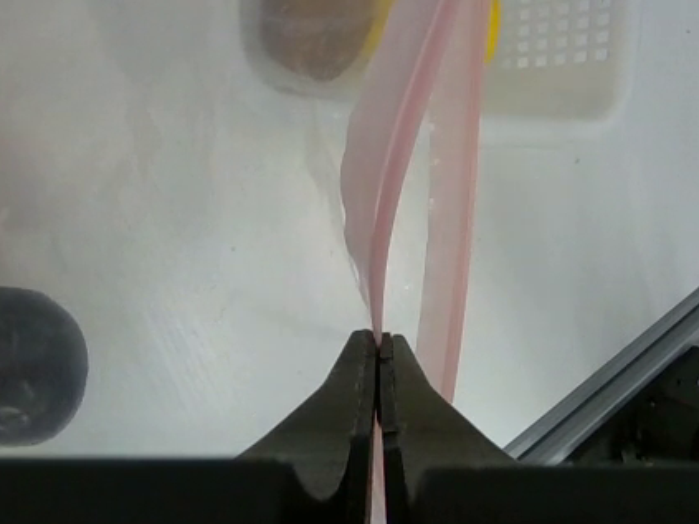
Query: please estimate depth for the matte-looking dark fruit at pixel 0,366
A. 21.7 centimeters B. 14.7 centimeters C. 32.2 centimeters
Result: C
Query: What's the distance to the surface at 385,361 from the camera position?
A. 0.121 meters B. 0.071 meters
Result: A
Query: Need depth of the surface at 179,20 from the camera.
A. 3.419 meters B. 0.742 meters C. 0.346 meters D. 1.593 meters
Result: C
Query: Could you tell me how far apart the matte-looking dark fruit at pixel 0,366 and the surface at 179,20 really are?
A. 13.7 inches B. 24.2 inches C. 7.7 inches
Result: C
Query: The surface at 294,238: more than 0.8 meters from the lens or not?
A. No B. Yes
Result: A
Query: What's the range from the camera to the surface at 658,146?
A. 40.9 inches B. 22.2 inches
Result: B
